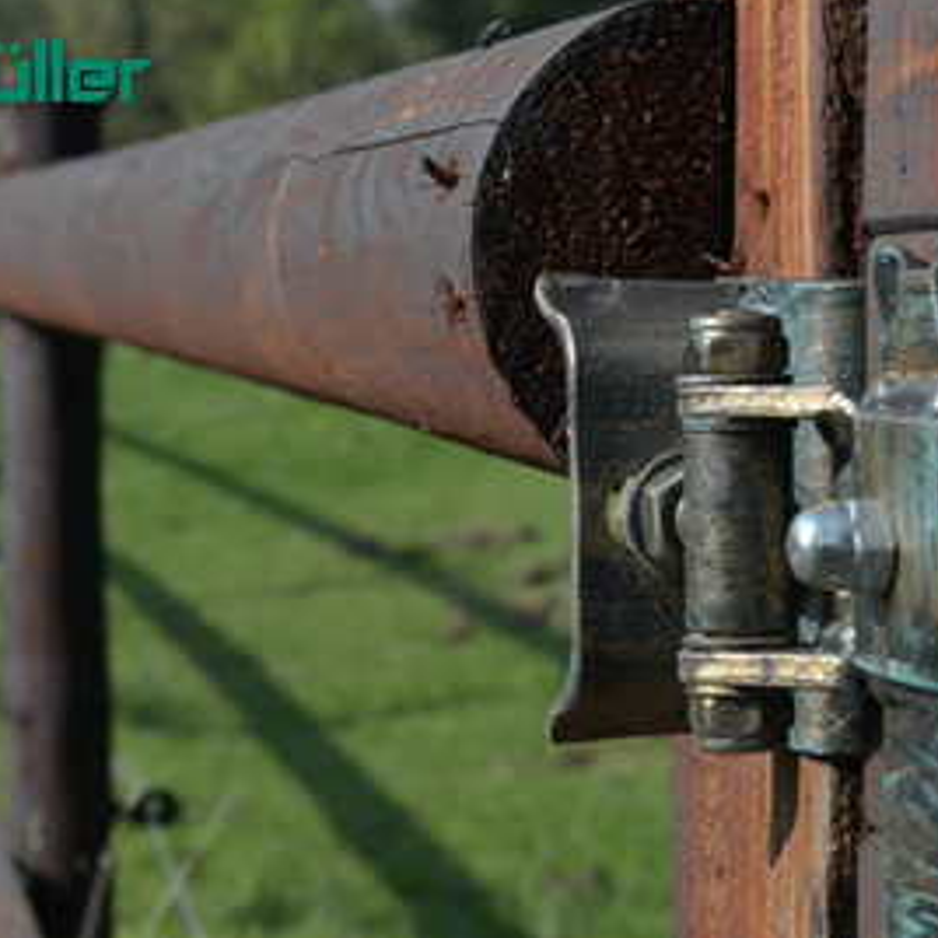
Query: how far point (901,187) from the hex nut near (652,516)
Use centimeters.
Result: 8.6 cm
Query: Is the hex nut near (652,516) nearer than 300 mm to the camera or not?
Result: No
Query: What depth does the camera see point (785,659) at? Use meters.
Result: 0.541 m
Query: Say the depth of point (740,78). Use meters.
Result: 0.599 m
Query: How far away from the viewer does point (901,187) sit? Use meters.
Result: 0.538 m
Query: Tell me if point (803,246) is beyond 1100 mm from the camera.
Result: No
